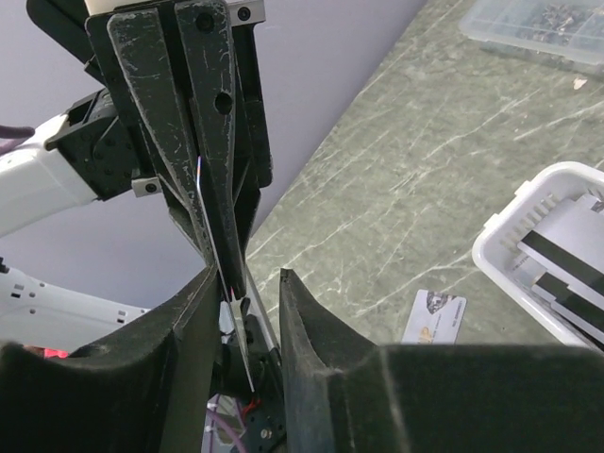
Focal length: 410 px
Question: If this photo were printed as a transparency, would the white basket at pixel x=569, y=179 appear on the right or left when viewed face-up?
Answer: Right.

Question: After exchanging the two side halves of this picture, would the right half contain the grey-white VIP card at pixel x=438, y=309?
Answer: No.

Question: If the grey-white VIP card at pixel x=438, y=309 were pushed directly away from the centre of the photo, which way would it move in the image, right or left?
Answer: Right.

